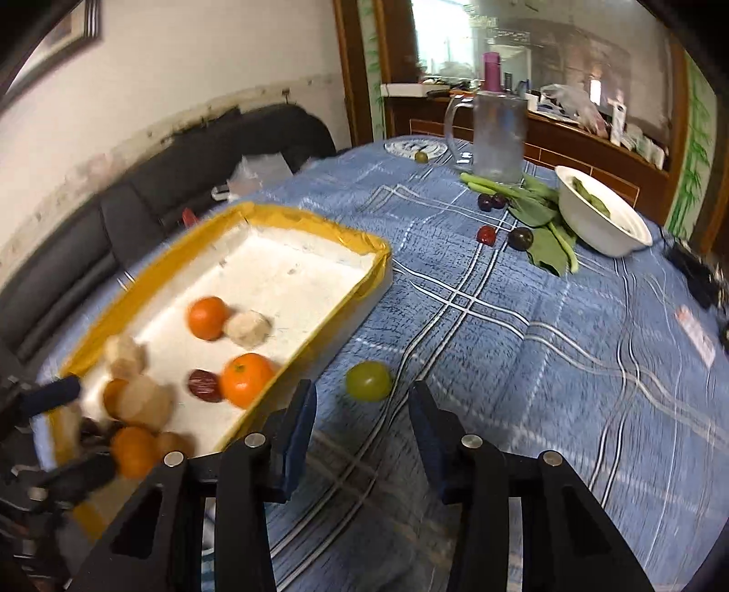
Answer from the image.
Point to a red date, then give the depth in inches. -> x=486, y=234, 9.7 inches
depth of the blue checked tablecloth at x=546, y=342
Answer in inches. -> 6.5 inches
Estimate the distance from the camera to the small green fruit at x=421, y=157. Answer in inches. -> 16.4 inches
